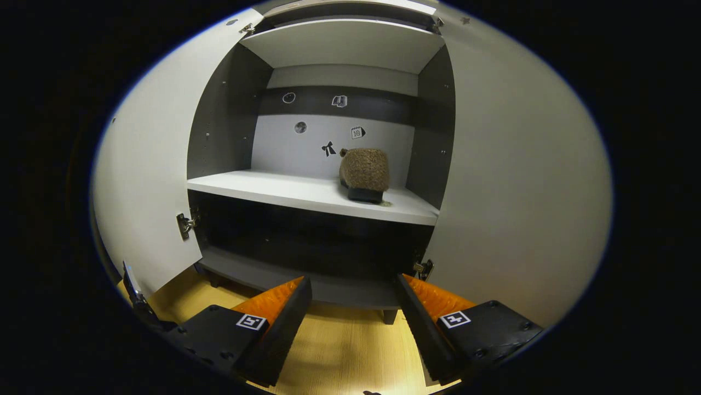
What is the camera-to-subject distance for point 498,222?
120mm

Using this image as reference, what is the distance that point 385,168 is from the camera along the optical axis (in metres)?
0.241

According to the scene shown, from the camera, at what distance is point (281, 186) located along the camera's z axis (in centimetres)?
28.7

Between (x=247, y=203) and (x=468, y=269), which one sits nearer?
(x=468, y=269)

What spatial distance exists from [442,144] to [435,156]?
0.036m

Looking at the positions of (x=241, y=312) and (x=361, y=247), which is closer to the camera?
(x=241, y=312)

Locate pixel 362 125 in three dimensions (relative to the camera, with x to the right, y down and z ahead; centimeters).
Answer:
(3.1, -24.3, 44.5)

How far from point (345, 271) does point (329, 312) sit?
0.461 ft

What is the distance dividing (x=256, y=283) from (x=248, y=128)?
1.530 feet

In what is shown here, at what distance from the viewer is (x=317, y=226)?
0.530 m

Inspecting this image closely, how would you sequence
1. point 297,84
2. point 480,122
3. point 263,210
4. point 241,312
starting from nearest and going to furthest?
point 241,312, point 480,122, point 297,84, point 263,210

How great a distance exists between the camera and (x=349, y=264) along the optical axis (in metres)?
0.378

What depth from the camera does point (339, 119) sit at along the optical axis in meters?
0.442

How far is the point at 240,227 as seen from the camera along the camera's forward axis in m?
0.444

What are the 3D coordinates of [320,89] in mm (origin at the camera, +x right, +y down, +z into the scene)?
(-94, -383, 414)

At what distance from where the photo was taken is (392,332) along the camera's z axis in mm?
285

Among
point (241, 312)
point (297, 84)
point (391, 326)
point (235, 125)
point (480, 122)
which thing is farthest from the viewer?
point (297, 84)

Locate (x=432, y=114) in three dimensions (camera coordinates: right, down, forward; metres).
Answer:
(0.182, -0.221, 0.315)

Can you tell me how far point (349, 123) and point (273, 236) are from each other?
41.8cm

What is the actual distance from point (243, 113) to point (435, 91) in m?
0.502

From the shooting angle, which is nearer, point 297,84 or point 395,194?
point 395,194

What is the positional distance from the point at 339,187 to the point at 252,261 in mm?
265

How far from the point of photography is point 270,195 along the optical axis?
0.748 ft
